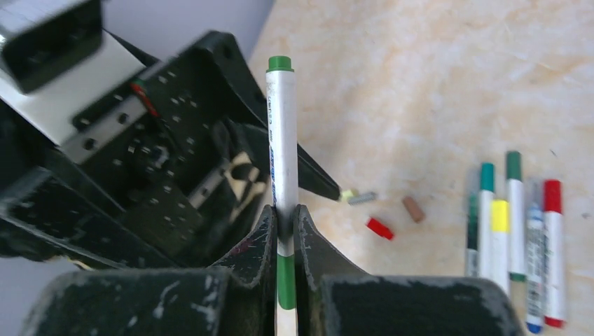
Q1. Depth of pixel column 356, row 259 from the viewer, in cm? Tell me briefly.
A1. Roughly 36.9cm.

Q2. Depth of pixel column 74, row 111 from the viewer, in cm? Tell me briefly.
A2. Roughly 13.9cm.

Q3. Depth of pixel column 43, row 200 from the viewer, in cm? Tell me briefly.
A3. Roughly 11.7cm.

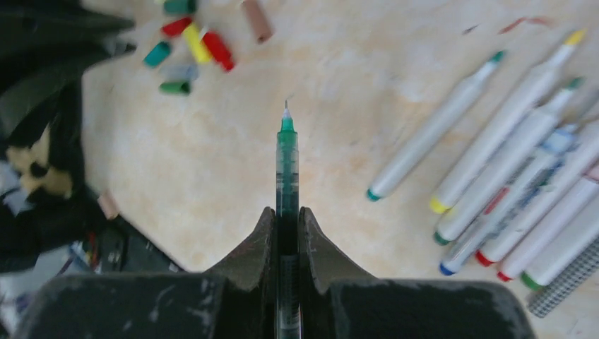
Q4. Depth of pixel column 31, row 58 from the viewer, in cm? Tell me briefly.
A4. Roughly 17.8cm.

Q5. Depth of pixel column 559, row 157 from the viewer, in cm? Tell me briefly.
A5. Roughly 15.4cm.

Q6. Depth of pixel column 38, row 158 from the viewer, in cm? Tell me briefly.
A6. Roughly 42.3cm.

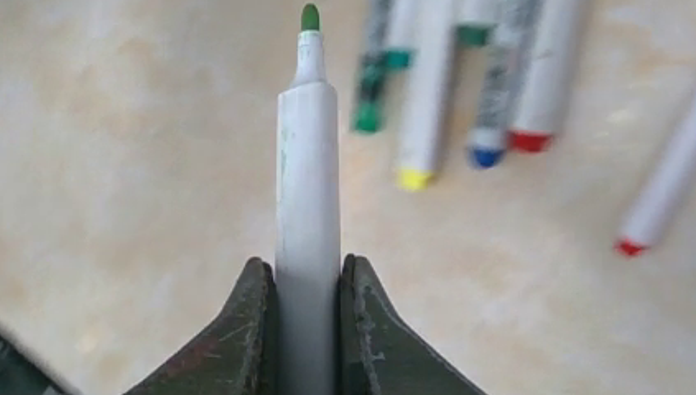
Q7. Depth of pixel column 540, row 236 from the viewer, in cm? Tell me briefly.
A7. Roughly 23.4cm.

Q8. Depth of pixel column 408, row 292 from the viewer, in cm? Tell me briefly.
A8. Roughly 26.0cm.

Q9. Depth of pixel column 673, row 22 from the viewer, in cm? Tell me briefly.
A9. Roughly 20.7cm.

